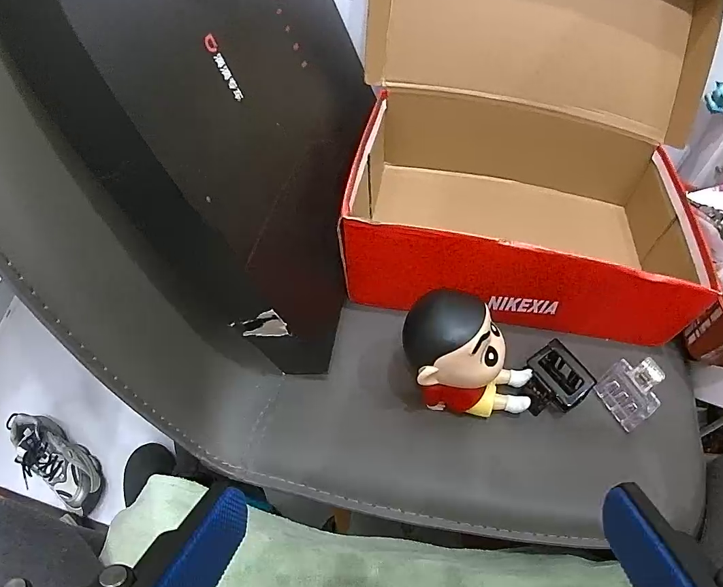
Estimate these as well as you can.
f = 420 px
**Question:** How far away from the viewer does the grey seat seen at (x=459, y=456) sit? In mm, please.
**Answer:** 278 mm.

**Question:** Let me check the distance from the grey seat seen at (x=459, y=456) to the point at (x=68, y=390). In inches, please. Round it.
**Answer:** 34 in.

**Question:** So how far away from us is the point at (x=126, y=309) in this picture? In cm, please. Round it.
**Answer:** 22 cm.

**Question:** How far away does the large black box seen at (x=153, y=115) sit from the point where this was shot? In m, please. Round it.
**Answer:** 0.17 m.

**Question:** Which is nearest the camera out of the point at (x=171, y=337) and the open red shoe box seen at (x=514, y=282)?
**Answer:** The point at (x=171, y=337).

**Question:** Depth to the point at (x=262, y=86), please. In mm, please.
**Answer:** 254 mm.

